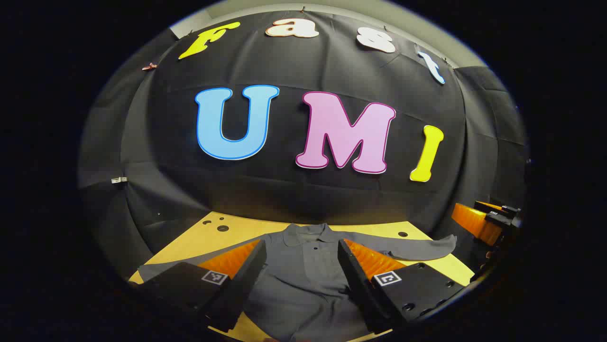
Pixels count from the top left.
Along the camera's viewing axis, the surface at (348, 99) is 464 mm out.
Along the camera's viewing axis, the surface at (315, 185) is 582 mm out.
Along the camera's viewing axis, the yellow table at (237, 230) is 547 mm out.
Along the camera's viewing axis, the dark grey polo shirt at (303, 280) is 308 mm out.
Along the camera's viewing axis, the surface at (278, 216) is 638 mm out.
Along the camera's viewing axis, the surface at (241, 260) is 101 mm out.
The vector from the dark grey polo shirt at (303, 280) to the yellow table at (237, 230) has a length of 365 mm.
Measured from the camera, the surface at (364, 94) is 458 mm away.
